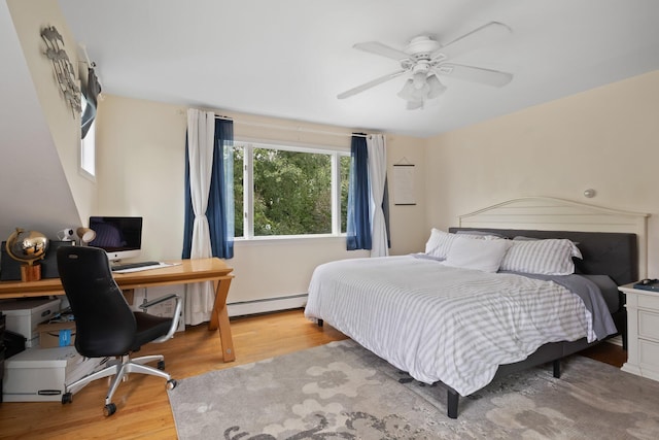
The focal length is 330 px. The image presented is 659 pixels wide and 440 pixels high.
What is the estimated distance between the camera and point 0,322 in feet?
6.69

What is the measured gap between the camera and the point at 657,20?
1981 mm

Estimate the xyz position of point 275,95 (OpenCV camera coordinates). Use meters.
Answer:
(-0.52, -1.20, 3.18)

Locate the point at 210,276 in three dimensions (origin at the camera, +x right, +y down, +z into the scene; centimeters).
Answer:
(-92, 44, 256)

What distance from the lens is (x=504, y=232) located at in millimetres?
3762

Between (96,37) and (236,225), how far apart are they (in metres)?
2.17

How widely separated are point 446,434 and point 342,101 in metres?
2.87

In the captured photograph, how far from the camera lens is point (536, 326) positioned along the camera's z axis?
212cm

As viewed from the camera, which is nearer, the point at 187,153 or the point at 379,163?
the point at 187,153

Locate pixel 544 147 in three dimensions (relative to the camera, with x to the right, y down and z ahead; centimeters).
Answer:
(225, -76, 346)

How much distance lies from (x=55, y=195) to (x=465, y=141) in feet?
14.0

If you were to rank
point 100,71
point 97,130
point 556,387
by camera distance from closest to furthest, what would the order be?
point 556,387, point 100,71, point 97,130

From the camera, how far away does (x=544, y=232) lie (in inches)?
133

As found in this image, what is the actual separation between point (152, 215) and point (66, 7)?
193cm

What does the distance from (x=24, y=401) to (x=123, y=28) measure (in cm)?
242

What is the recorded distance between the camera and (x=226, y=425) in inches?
72.2

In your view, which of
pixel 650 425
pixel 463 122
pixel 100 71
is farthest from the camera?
pixel 463 122

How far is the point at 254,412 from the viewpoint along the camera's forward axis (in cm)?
195

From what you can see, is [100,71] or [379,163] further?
[379,163]

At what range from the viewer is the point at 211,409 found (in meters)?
1.99

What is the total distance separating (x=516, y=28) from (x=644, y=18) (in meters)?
0.71

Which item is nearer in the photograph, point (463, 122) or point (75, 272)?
point (75, 272)

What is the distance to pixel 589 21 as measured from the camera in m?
1.99
